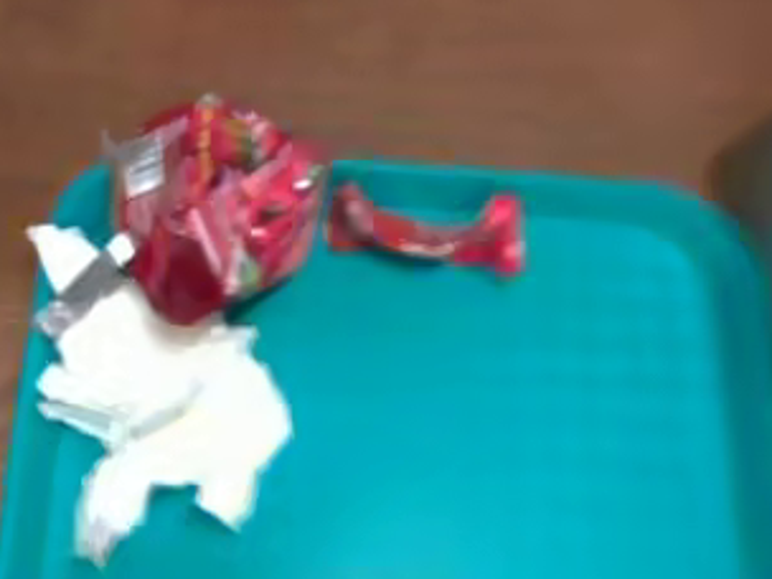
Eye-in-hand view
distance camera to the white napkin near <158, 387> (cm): 29.8
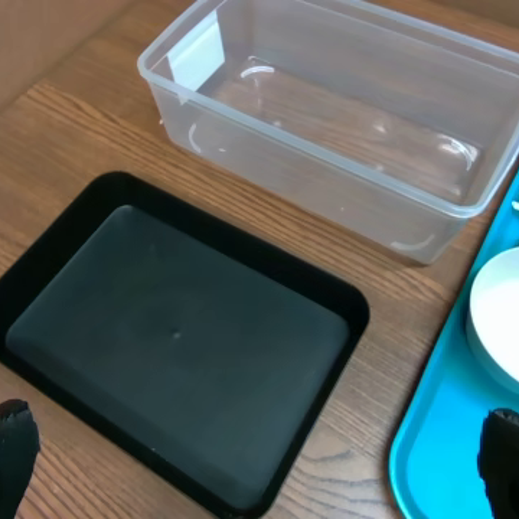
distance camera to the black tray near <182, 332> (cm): 39.0
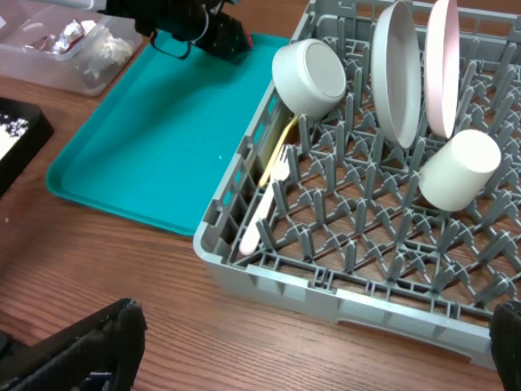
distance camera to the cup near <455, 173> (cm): 41.2
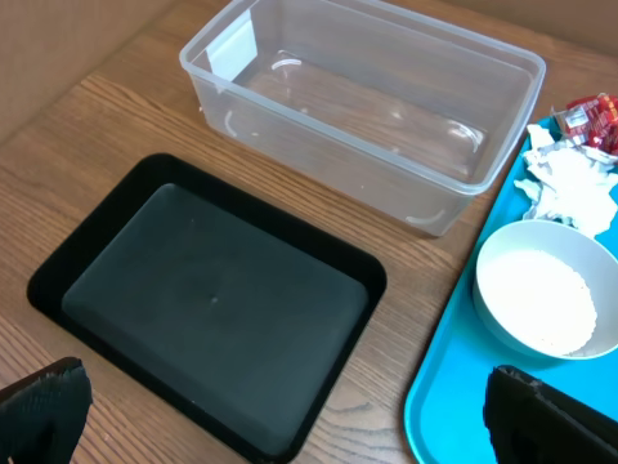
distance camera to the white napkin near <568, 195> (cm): 39.1
